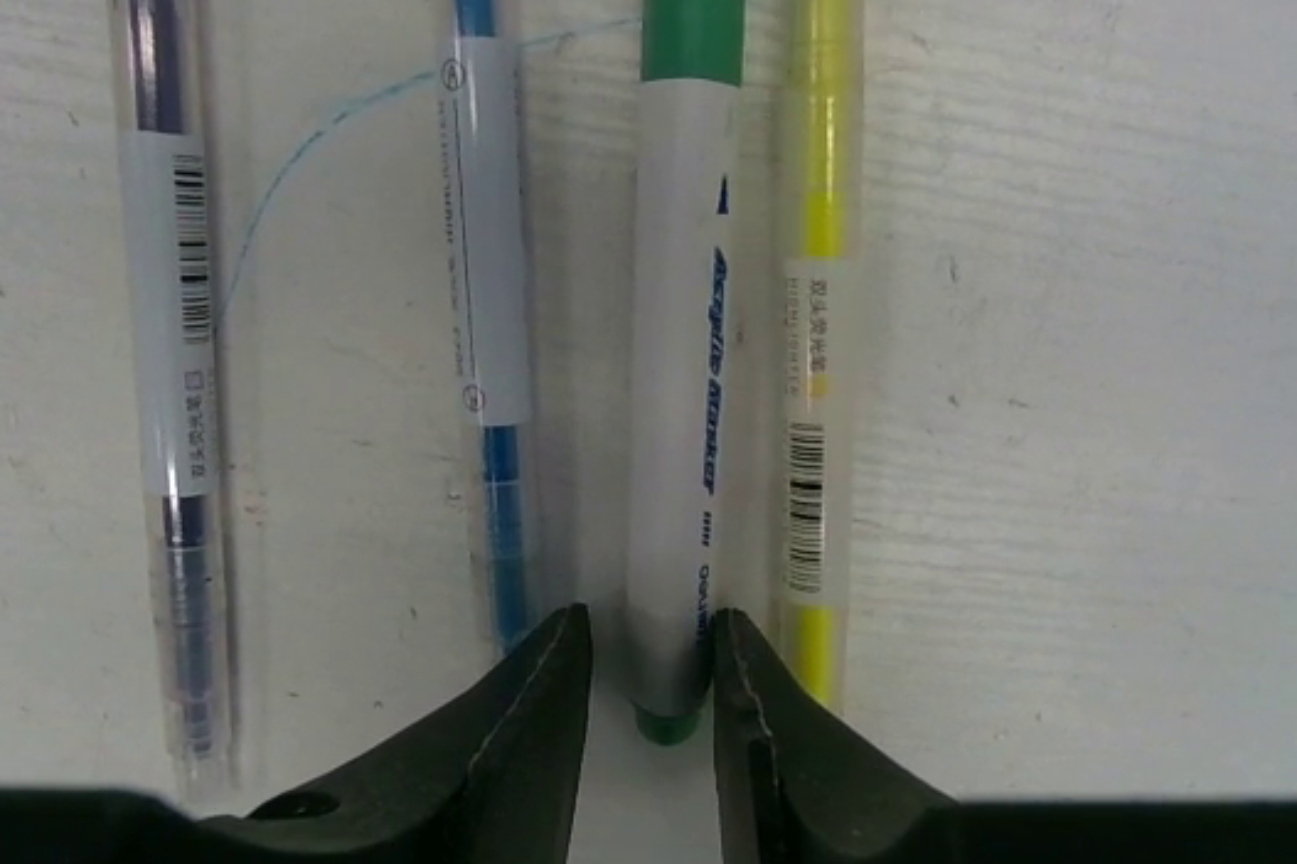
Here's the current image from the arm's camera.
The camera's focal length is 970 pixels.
At full length, the label near 161,166 measures close to 4.9 cm.
